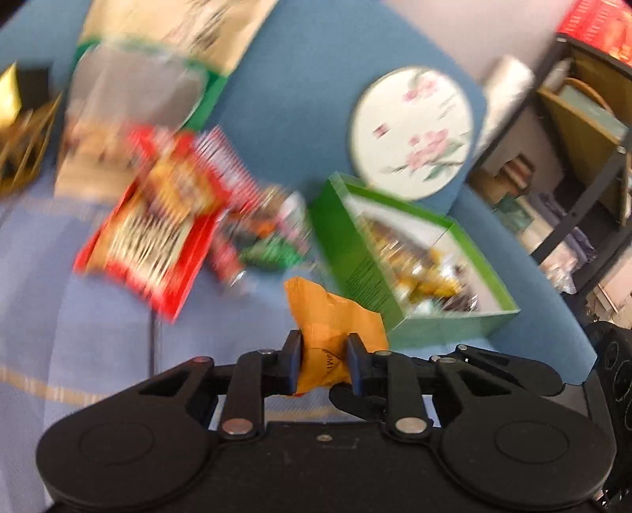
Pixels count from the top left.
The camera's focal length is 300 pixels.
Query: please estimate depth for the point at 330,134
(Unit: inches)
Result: 13.6 in
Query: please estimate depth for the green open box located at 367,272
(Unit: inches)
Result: 10.9 in
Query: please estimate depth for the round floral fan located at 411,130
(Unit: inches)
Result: 14.3 in
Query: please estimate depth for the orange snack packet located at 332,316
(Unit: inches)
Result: 5.6 in
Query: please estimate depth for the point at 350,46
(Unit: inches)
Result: 11.3 in
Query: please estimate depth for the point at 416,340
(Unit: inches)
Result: 11.5 in
